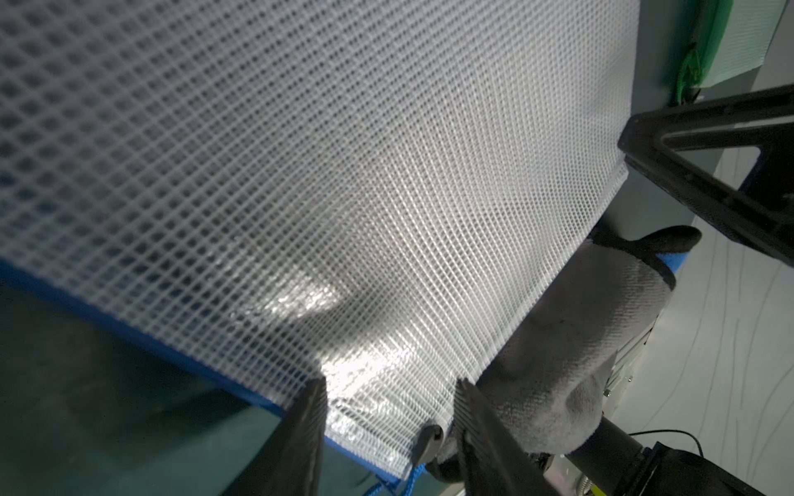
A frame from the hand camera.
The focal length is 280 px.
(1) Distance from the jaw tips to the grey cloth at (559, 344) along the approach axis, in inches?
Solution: About 2.1 inches.
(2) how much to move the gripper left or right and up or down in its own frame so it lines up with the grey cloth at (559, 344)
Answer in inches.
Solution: 3.7 inches right, 1.2 inches down.
